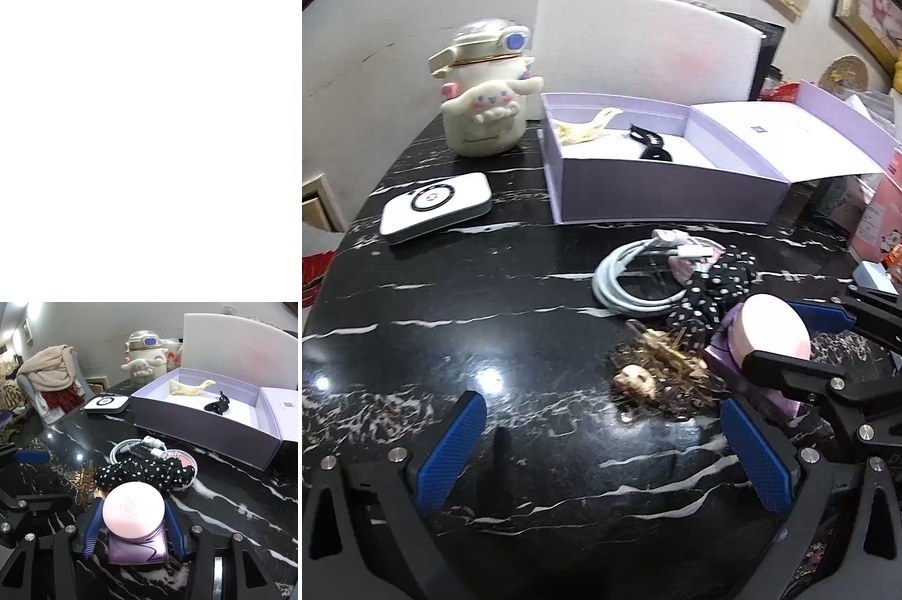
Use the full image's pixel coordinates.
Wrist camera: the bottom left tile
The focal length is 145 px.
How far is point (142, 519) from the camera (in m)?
0.100
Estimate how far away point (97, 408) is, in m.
0.285
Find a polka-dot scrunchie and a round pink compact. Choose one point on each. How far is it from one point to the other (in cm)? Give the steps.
Polka-dot scrunchie: at (144, 473), depth ≈ 13.0 cm
Round pink compact: at (133, 513), depth ≈ 10.4 cm
Gap across the image ≈ 3.0 cm
Depth gap = 13.0 − 10.4 = 2.6 cm
Distance = √(gap across the image² + depth gap²) = √(3.0² + 2.6²) = 4.0 cm
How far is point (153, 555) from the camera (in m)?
0.100
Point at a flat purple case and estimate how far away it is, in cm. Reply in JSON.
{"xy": [138, 551], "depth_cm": 10.4}
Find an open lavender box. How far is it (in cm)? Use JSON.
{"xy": [203, 429], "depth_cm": 17.0}
